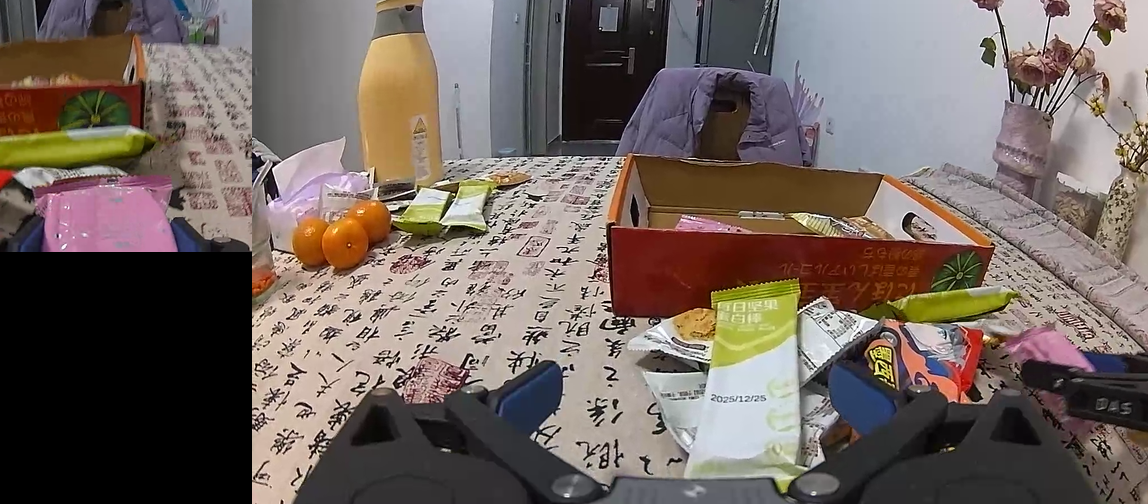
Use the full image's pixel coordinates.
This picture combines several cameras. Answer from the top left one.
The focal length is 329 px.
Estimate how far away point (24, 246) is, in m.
0.10
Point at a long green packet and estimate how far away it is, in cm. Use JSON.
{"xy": [60, 145], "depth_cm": 20.8}
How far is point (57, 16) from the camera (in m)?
1.22
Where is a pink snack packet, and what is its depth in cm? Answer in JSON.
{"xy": [106, 239], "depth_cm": 12.2}
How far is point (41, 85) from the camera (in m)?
0.25
